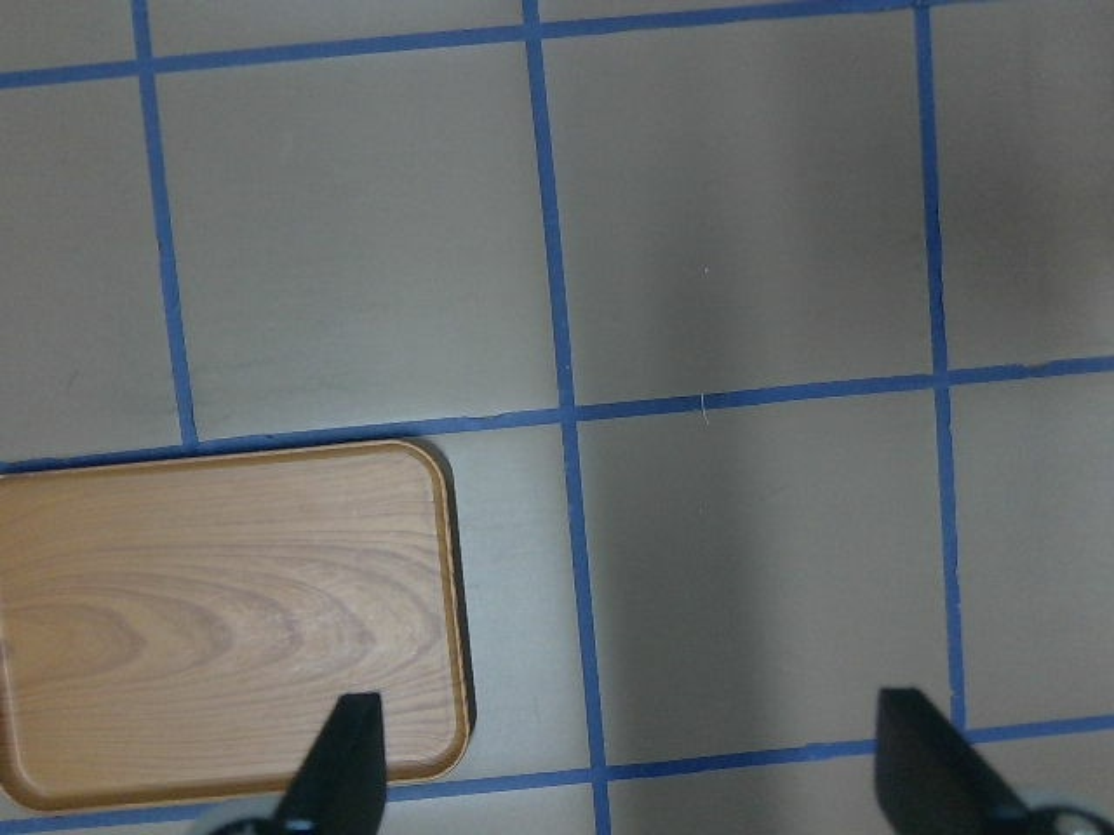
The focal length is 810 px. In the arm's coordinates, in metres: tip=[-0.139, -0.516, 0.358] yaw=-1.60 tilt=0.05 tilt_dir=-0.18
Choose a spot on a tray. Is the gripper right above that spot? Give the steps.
Tray: pixel (195, 604)
Spot straight below the gripper: (577, 478)
Gap right in the image ≈ -0.247 m
Gap up in the image ≈ -0.077 m
Image right, in the arm's axes = (cos(yaw), sin(yaw)) = (cos(-1.60), sin(-1.60)) = (-0.029, -1.000)
Image up, in the arm's axes = (-sin(yaw), cos(yaw)) = (1.000, -0.029)
Move = gap right × image right + gap up × image up = -0.247 × (-0.029, -1.000) + (-0.077) × (1.000, -0.029) = (-0.070, 0.249) m
Goal = tip + move = (-0.139, -0.516) + (-0.070, 0.249) = (-0.209, -0.267) m
Length of the move = √((-0.070)² + 0.249²) = 0.259 m
Lined up (within 0.02 m)? 0.259 ≥ 0.02, so no
